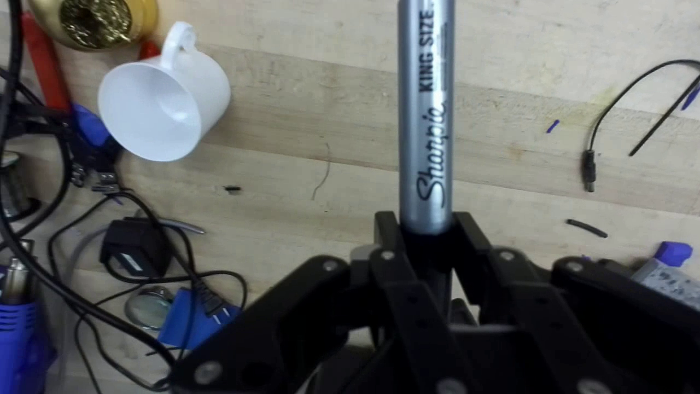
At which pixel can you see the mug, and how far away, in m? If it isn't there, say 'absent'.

column 212, row 90, 0.318 m

